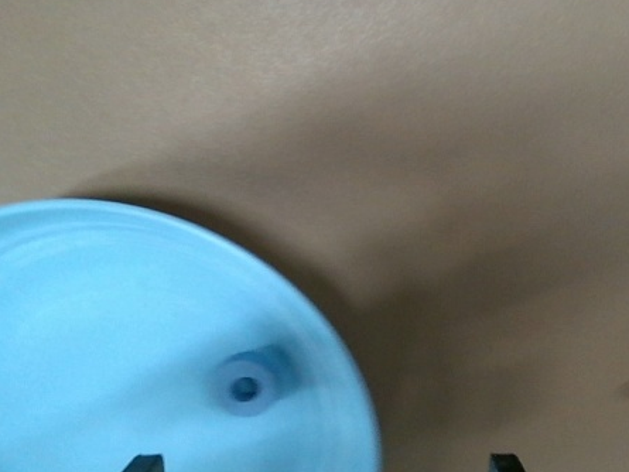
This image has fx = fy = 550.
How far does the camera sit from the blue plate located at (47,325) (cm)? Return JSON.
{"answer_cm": 22}
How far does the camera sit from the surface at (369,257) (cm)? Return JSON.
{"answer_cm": 20}
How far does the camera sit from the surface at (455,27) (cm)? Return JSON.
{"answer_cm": 18}
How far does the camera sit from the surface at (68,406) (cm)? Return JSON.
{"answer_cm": 23}
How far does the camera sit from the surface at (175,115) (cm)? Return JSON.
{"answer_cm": 20}
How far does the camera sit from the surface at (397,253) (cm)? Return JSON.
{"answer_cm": 20}
